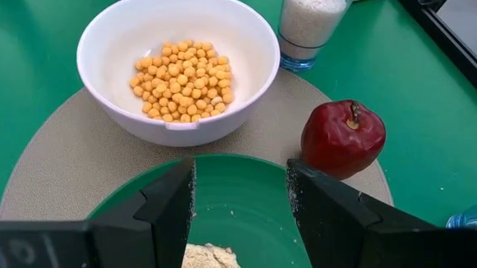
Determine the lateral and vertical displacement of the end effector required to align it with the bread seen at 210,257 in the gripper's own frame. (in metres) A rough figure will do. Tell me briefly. Shift 0.02 meters left and 0.11 meters down.
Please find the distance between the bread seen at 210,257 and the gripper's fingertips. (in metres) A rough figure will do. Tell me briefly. approx 0.12 meters
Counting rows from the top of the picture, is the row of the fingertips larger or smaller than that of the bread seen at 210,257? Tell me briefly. The row number is smaller for the fingertips.
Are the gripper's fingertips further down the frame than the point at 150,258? No.
